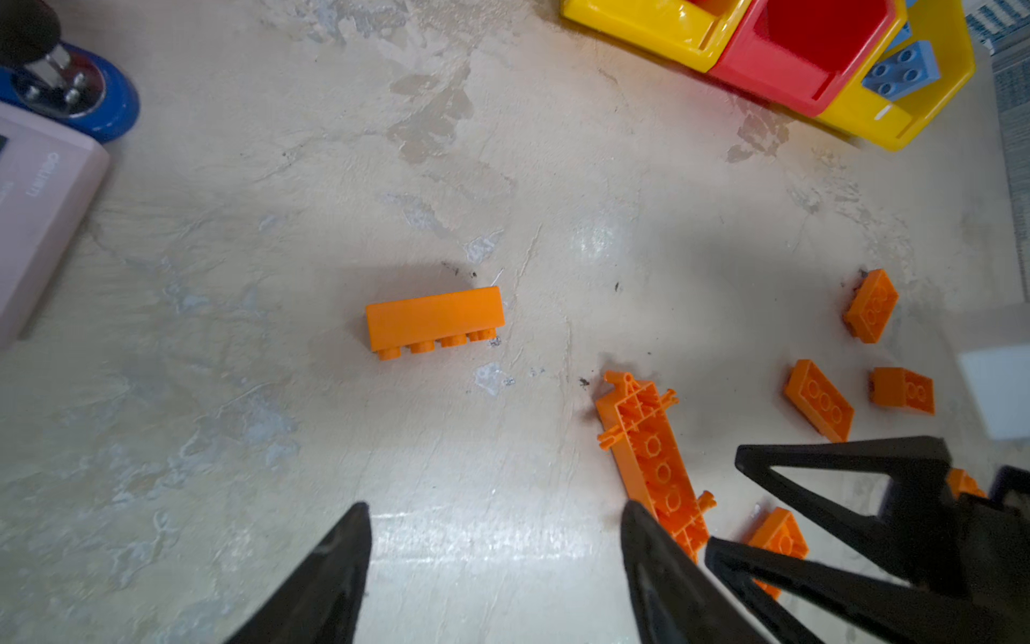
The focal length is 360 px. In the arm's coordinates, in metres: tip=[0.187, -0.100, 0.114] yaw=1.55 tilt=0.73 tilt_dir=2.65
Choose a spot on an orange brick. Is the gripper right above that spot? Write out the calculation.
Orange brick: at (435, 322)
Spot straight below the gripper: (426, 448)
Offset right in the picture ≈ -0.003 m
Offset up in the picture ≈ 0.057 m
Picture right, in the arm's axes = (cos(yaw), sin(yaw)) = (cos(1.55), sin(1.55)) = (0.021, 1.000)
Picture up, in the arm's axes = (-sin(yaw), cos(yaw)) = (-1.000, 0.021)
Move = offset right · picture right + offset up · picture up = -0.003 · (0.021, 1.000) + 0.057 · (-1.000, 0.021) = (-0.057, -0.002) m
New position = tip + move = (0.187, -0.100) + (-0.057, -0.002) = (0.130, -0.102) m
Distance to move = √((-0.057)² + (-0.002)²) = 0.057 m
Lined up (within 0.02 m)? 0.057 ≥ 0.02, so no
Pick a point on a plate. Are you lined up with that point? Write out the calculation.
Plate: at (651, 461)
Spot straight below the gripper: (426, 448)
Offset right in the picture ≈ 0.127 m
Offset up in the picture ≈ -0.013 m
Picture right, in the arm's axes = (cos(yaw), sin(yaw)) = (cos(1.55), sin(1.55)) = (0.021, 1.000)
Picture up, in the arm's axes = (-sin(yaw), cos(yaw)) = (-1.000, 0.021)
Move = offset right · picture right + offset up · picture up = 0.127 · (0.021, 1.000) + (-0.013) · (-1.000, 0.021) = (0.016, 0.127) m
New position = tip + move = (0.187, -0.100) + (0.016, 0.127) = (0.203, 0.027) m
Distance to move = √(0.016² + 0.127²) = 0.128 m
Lined up (within 0.02 m)? 0.128 ≥ 0.02, so no
